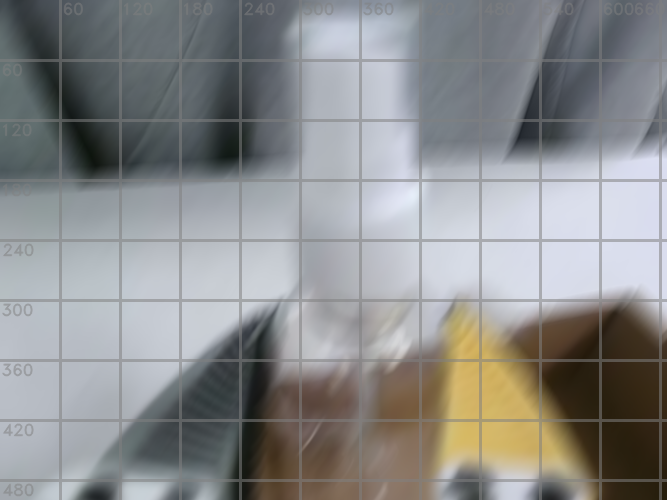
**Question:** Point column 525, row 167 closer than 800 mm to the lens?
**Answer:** Yep

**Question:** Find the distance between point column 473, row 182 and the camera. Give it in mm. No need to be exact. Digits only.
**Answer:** 329

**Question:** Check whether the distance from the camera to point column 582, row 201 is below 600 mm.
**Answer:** Yep

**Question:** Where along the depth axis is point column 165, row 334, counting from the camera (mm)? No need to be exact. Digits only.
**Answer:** 216

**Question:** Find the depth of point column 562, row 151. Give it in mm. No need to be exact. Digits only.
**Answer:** 374

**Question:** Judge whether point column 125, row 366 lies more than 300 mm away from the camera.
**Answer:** Nope

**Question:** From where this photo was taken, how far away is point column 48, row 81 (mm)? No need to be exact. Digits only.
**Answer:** 282

